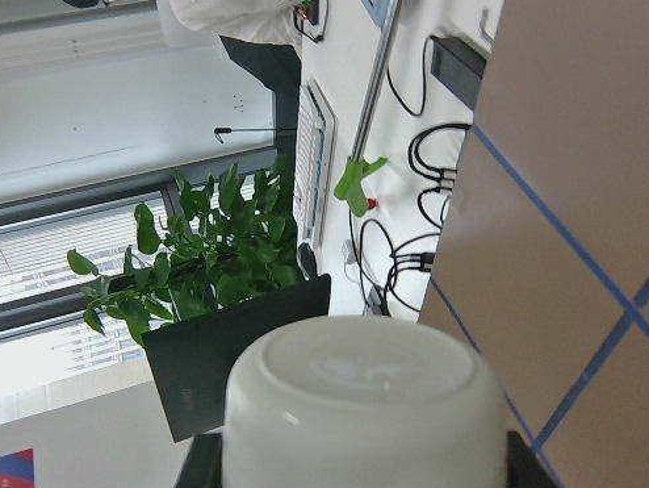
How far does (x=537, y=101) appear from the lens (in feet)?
1.663

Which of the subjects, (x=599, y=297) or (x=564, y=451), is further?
(x=564, y=451)

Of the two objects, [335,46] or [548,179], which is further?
[335,46]

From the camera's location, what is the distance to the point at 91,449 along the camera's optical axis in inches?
94.03

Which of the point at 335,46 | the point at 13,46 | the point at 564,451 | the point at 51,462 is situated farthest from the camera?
the point at 13,46

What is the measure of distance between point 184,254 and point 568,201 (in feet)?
8.447

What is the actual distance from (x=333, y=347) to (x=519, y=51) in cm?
45.2

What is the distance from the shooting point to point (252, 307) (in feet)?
3.160

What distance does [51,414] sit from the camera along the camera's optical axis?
248.5 cm

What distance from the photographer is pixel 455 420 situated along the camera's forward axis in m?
0.109

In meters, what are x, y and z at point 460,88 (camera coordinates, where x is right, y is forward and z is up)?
(0.155, 0.694, 0.177)

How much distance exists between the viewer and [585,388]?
547 mm

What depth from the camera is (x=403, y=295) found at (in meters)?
1.011

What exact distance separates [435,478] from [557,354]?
20.23 inches

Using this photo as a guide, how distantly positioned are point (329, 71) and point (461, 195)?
0.567 m

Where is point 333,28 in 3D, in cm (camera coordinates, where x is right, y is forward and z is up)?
(1.5, 106.8, 38.0)

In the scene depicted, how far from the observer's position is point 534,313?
59.3 cm

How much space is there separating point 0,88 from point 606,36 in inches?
134.77

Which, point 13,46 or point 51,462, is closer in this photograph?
point 51,462

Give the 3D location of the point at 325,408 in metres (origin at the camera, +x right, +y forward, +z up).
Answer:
(0.000, 0.106, -0.029)

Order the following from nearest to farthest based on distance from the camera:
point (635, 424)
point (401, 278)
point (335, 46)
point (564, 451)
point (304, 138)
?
point (635, 424), point (564, 451), point (401, 278), point (335, 46), point (304, 138)

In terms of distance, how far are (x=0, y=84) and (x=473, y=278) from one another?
10.594ft

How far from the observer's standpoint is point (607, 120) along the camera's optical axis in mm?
443
